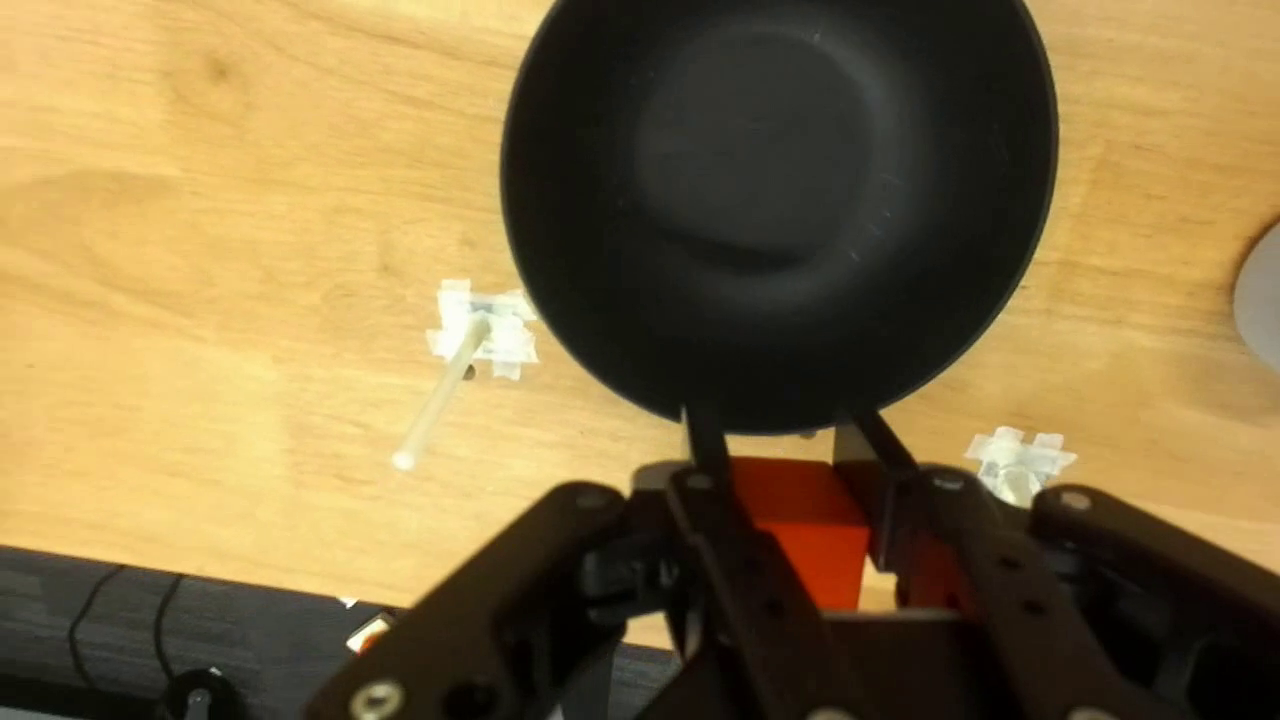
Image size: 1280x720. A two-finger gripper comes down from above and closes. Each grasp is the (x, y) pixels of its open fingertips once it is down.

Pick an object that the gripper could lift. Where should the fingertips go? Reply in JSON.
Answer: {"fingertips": [[399, 389], [475, 415]]}

